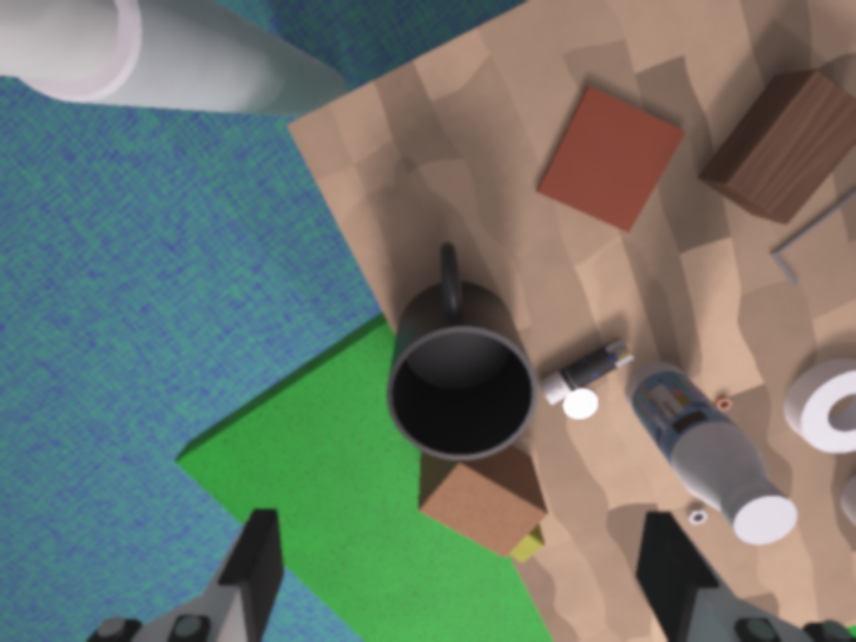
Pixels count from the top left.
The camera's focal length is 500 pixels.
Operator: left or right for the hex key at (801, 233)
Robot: right
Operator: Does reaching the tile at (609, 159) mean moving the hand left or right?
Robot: right
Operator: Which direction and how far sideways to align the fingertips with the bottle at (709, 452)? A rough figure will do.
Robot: right 0.15m
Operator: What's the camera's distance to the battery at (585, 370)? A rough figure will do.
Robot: 0.35m
